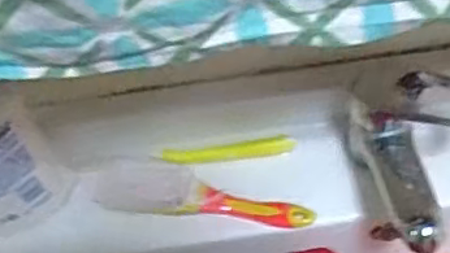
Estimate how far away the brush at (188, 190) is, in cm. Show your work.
Edge pixels: (87, 187), (313, 211)
Physical size across the line of sight ≈ 18.0 cm
Apparent size = √((313 − 87)² + (211 − 187)²) = 227 px
Focal length ≈ 720 px
Distance from the camera = focal length × physical size / apparent size = 720 × 18.0 / 227 = 57.1 cm
